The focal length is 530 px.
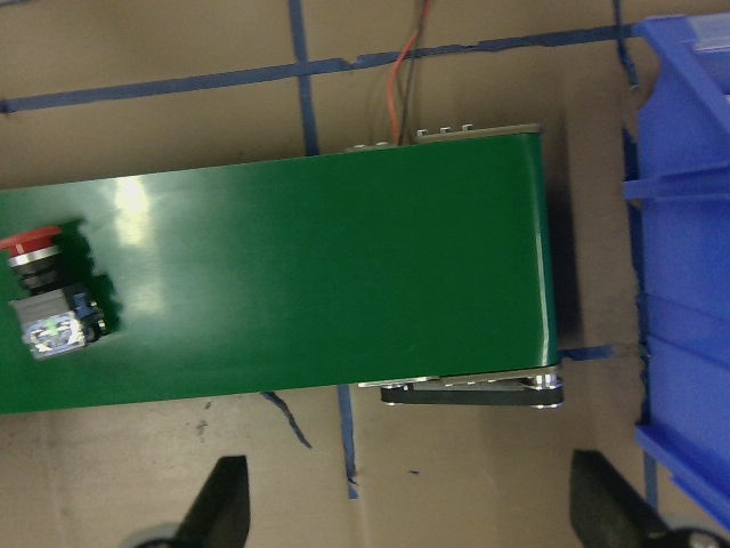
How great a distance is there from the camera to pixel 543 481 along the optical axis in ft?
1.416

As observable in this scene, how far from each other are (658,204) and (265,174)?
27.0 cm

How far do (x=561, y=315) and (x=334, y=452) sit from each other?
21.2 centimetres

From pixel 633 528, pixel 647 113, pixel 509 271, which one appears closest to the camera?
pixel 633 528

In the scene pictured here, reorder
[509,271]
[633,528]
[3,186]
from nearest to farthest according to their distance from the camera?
1. [633,528]
2. [509,271]
3. [3,186]

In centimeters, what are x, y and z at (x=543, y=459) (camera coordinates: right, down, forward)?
(14.3, 15.0, 43.0)

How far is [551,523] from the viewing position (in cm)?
43.5

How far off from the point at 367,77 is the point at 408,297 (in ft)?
0.569

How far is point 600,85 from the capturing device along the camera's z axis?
39.6cm

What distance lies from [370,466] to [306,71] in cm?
31.5

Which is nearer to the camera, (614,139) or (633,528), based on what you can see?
(633,528)

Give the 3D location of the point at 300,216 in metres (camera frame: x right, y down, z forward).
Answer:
(-0.043, -0.037, 0.343)

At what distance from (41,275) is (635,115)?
43.1 centimetres

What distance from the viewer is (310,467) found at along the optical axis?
17.10 inches

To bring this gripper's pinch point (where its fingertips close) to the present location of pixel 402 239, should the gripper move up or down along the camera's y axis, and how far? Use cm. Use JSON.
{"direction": "up", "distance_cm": 8.0}

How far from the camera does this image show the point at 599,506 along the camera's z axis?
0.127 meters

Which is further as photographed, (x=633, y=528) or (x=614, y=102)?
(x=614, y=102)

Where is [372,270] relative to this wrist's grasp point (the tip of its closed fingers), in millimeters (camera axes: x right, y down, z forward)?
(-8, -60, 185)

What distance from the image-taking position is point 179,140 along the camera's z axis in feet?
1.337

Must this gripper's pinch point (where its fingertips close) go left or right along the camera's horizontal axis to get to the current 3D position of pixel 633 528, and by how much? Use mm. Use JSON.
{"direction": "right", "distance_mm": 44}

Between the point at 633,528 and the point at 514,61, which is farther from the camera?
the point at 514,61

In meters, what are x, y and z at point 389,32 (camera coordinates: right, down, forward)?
(0.016, -0.180, 0.395)

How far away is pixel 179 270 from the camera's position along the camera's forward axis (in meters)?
0.349

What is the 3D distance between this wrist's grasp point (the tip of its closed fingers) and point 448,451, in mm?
289

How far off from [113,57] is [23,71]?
0.072m

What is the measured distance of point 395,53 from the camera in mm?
396

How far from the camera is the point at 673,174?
0.329 meters
